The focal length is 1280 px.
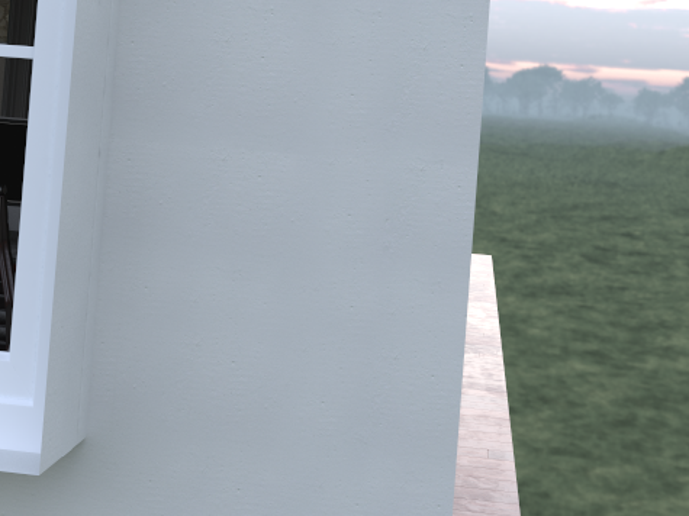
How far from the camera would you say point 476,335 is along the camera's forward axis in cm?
815

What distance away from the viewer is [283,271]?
7.97 ft

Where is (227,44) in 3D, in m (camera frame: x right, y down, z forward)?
(-0.22, -0.40, 2.39)

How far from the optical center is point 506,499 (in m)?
4.75

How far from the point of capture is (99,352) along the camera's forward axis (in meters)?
2.48

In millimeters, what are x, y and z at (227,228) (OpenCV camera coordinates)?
(-221, -56, 2430)

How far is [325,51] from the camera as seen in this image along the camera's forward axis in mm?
2377

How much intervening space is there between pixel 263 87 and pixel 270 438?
66 centimetres

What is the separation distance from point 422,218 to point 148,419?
65cm

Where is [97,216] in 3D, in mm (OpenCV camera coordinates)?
(-463, -77, 2418)

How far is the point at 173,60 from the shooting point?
241 centimetres

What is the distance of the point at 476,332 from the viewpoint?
325 inches

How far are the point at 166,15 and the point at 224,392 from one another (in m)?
0.72

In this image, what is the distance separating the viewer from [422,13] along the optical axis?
2.35 meters

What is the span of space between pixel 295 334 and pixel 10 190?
8.50 ft

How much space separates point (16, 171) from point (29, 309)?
2.50 m

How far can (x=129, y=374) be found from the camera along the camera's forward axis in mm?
2480

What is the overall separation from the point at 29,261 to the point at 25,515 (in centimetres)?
51
